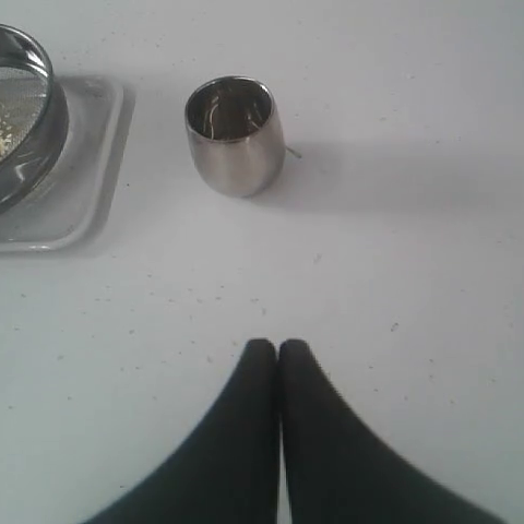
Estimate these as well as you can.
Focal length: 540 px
Q: The cup — how wide is it in reality? In cm, please. Return JSON.
A: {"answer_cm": 6.9}
Q: What's the distance to the cup from the camera position? In cm, please. Return JSON.
A: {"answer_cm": 44.5}
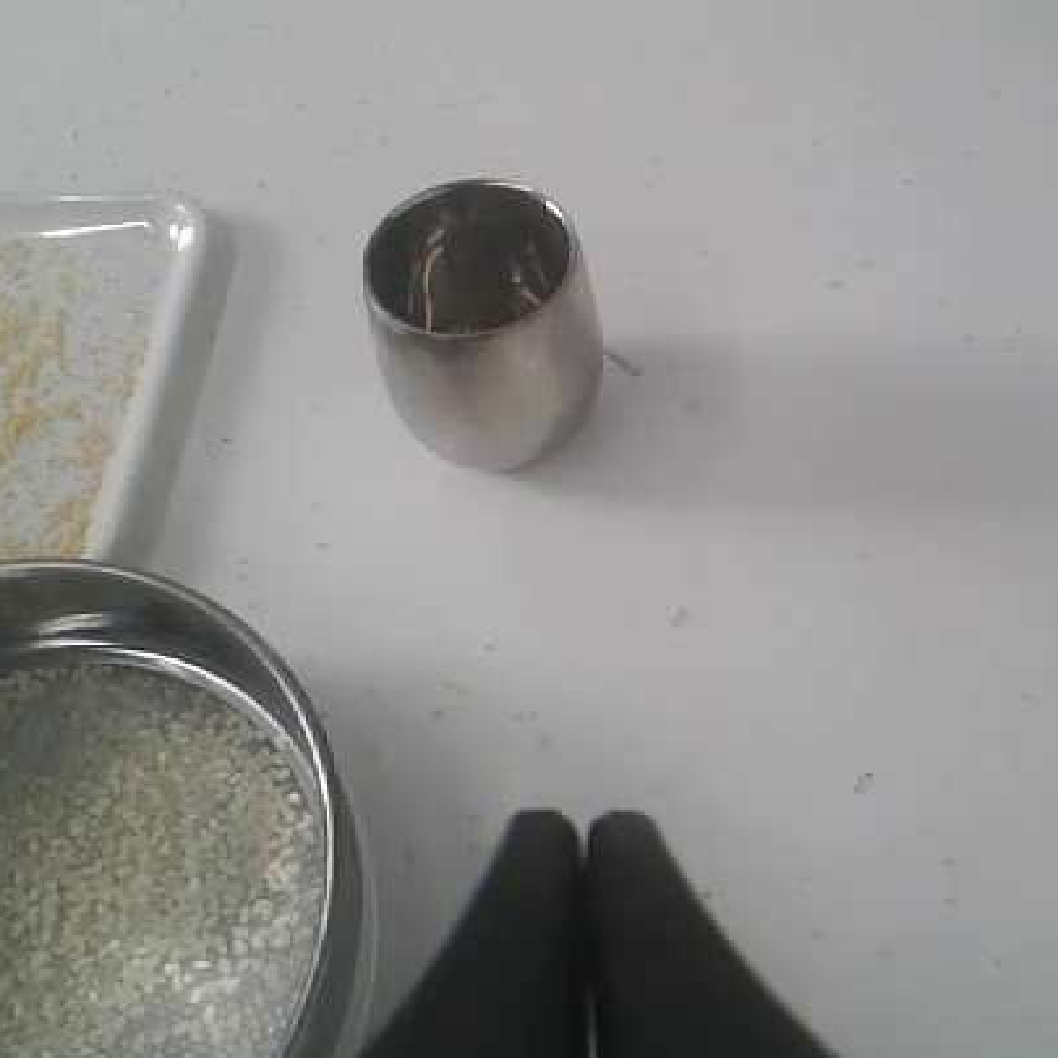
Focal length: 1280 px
Q: What's the distance to the cup from the camera position? In cm, please. Return JSON.
A: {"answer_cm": 44.0}
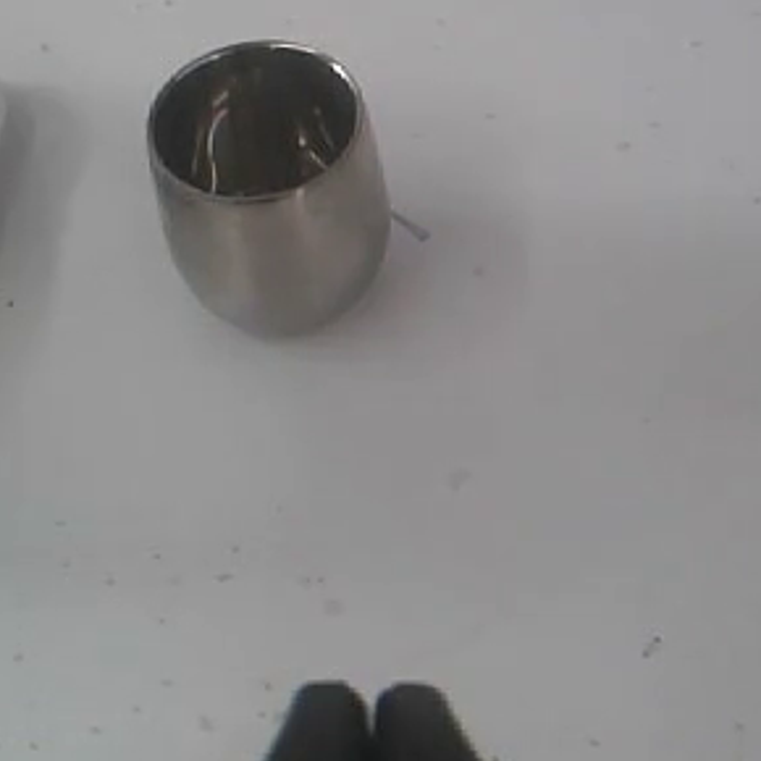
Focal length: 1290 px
Q: What's the distance to the cup from the camera position? In cm, please. Return JSON.
A: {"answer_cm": 44.0}
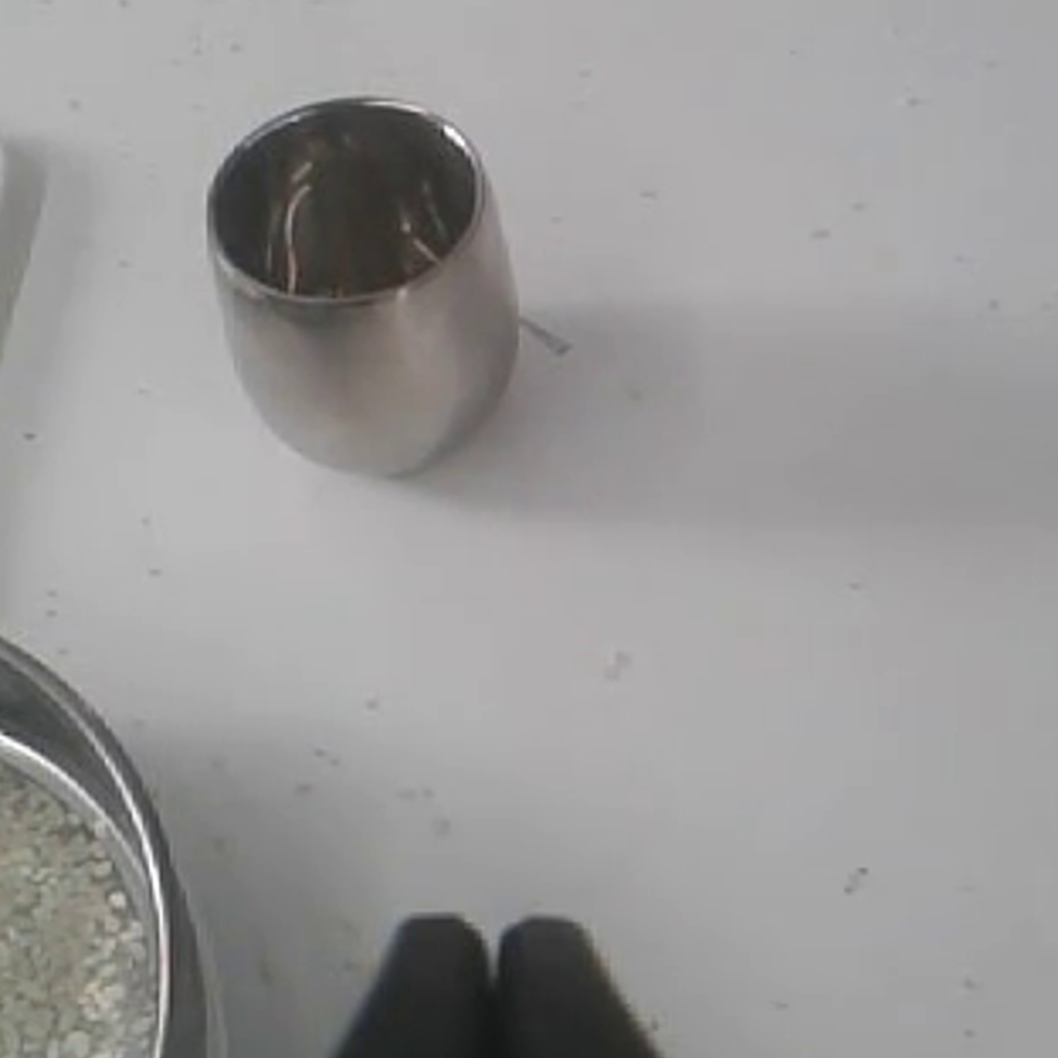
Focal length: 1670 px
Q: What's the distance to the cup from the camera position? In cm, please. Return JSON.
A: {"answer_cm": 44.0}
